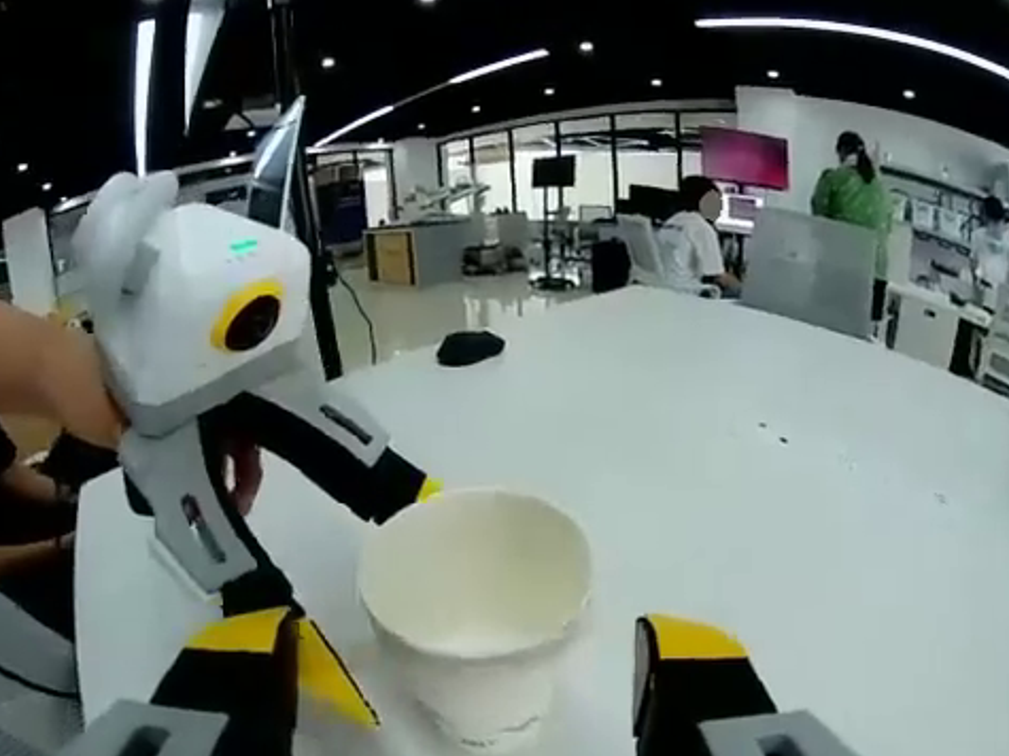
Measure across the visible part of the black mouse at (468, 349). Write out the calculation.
Real size ~ 9.0 cm
Edge pixels: (438, 349), (502, 349)
Apparent size = 502 - 438 = 64 px
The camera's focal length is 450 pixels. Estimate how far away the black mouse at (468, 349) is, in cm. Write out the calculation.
Depth = focal length * real size / apparent size = 450 * 9.0 / 64 = 63.3 cm
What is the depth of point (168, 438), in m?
0.138
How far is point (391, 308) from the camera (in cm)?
415.4
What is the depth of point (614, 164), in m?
4.695
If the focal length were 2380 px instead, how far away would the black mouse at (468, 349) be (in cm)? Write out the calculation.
Depth = focal length * real size / apparent size = 2380 * 9.0 / 64 = 334.7 cm
